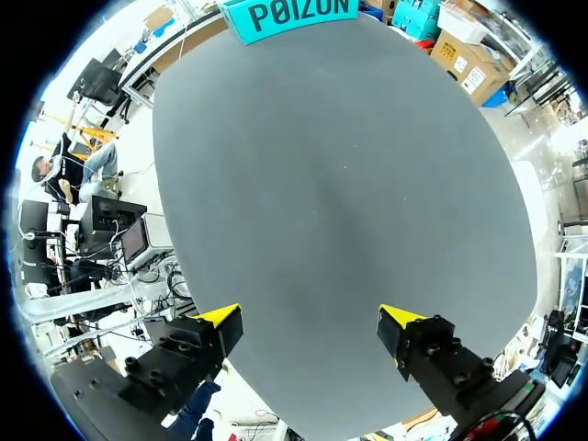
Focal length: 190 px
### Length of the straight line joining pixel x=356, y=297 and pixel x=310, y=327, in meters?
0.078

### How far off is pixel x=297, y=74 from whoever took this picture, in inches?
10.8

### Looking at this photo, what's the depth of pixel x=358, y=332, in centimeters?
24.6

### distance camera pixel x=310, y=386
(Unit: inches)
9.8

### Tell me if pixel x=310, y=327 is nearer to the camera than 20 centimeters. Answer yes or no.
no

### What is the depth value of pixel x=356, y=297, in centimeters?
24.9

